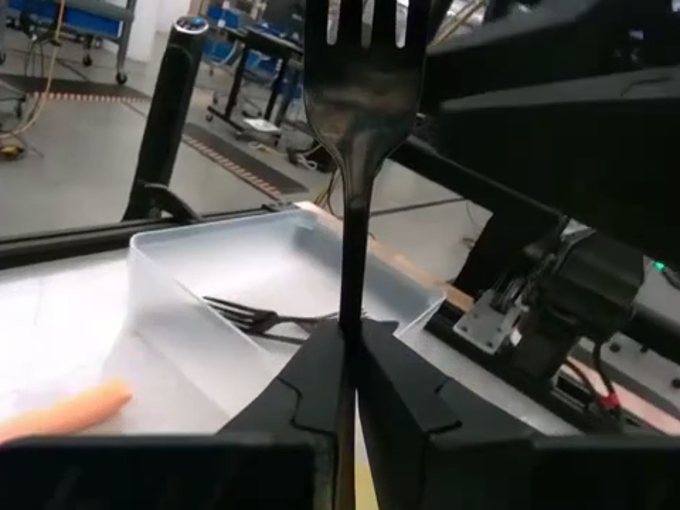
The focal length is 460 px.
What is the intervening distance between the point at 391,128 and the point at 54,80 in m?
4.40

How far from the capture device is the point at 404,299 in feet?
1.70

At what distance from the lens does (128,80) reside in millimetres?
4386

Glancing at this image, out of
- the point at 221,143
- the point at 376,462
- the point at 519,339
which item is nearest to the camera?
the point at 376,462

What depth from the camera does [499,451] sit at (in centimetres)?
4.3

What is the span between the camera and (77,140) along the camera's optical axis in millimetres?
2768

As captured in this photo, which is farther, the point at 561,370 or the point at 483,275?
the point at 483,275

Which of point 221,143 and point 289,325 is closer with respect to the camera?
point 289,325

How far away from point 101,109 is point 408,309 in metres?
3.69

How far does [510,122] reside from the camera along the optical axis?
0.10 m

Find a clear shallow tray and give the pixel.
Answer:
(165, 281)

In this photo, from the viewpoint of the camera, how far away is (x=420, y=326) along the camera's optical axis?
0.45m

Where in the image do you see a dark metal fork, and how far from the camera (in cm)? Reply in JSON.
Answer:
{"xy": [361, 85], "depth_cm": 9.3}

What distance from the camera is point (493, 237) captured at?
874mm

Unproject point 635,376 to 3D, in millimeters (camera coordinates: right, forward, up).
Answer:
(1780, 2874, -734)

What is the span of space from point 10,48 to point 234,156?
6.315ft

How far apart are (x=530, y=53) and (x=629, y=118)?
46 mm

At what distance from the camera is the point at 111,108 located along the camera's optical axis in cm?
354.3

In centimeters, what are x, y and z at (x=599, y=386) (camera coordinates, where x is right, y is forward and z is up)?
(28.1, 51.4, -14.3)
